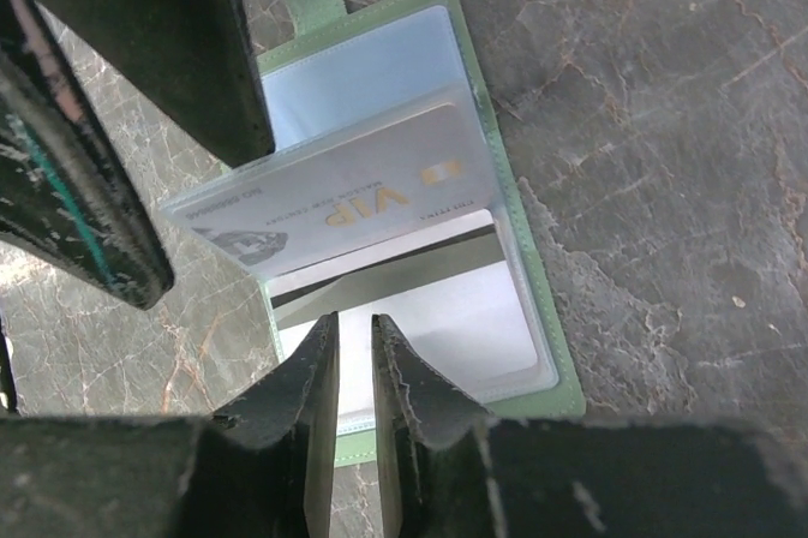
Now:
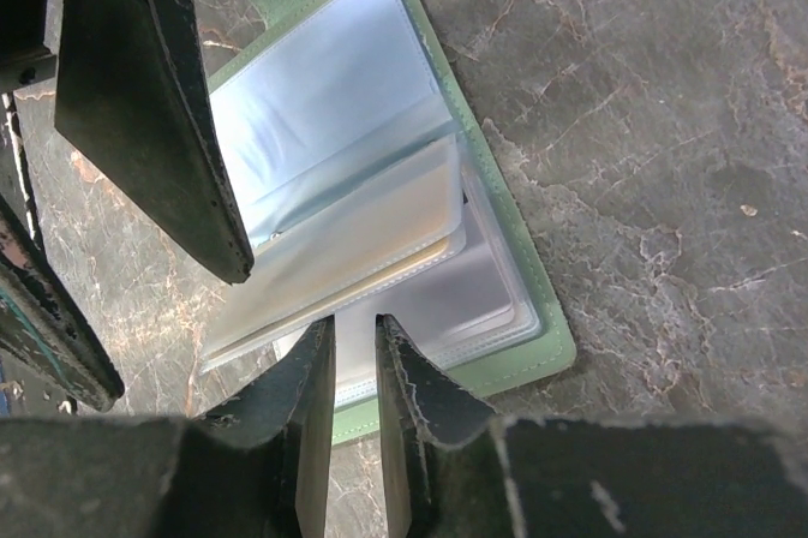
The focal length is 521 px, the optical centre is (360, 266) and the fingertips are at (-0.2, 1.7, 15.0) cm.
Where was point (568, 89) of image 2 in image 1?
[602, 166]
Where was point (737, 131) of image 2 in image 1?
[740, 234]
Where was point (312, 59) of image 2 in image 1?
[353, 82]
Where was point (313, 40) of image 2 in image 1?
[354, 61]
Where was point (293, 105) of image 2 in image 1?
[326, 124]
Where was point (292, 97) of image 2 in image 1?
[325, 117]
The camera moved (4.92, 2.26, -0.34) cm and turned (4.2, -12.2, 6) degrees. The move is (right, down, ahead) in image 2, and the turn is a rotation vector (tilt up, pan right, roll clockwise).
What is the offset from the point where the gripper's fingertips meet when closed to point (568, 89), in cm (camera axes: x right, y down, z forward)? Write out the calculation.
In image 1: (602, 166)
Lens distortion: small
Corrected for the turn = (602, 166) rotated by (-4.2, 12.2, -6) degrees = (737, 161)
Shift in x = 737 − 568 = 169 px
Pixels from centre = 737 − 360 = 377 px
Depth = (focal length × move right − pixels from centre × move ahead) ÷ shift = (521 × 4.92 − 377 × (-0.34)) ÷ 169 = (2563.32 − (-128.18)) ÷ 169 = 2691.5 ÷ 169 = 15.9 cm
Right of the camera = (x − centre x) × depth ÷ focal length = (568 − 360) × 15.9 ÷ 521 = 6.3 cm
Down from the camera = (y − centre y) × depth ÷ focal length = (89 − 266) × 15.9 ÷ 521 = -5.4 cm
From the fingertips = (right, down, depth) − fingertips = (6.3, -5.4, 15.9) − (-0.2, 1.7, 15.0) = (6.5, -7.1, 0.9) cm
If I closed now, would that point be between the fingertips? no
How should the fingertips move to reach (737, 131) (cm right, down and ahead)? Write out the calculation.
In image 1: (740, 234)
Lens distortion: small
Corrected for the turn = (740, 234) rotated by (-4.2, 12.2, -6) degrees = (937, 215)
Shift in x = 937 − 737 = 200 px
Pixels from centre = 937 − 360 = 577 px
Depth = (focal length × move right − pixels from centre × move ahead) ÷ shift = (521 × 4.92 − 577 × (-0.34)) ÷ 200 = (2563.32 − (-196.18)) ÷ 200 = 2759.5 ÷ 200 = 13.8 cm
Right of the camera = (x − centre x) × depth ÷ focal length = (737 − 360) × 13.8 ÷ 521 = 10.0 cm
Down from the camera = (y − centre y) × depth ÷ focal length = (131 − 266) × 13.8 ÷ 521 = -3.6 cm
From the fingertips = (right, down, depth) − fingertips = (10.0, -3.6, 13.8) − (-0.2, 1.7, 15.0) = (10.2, -5.3, -1.2) cm
If I closed now, would that point be between the fingertips? no
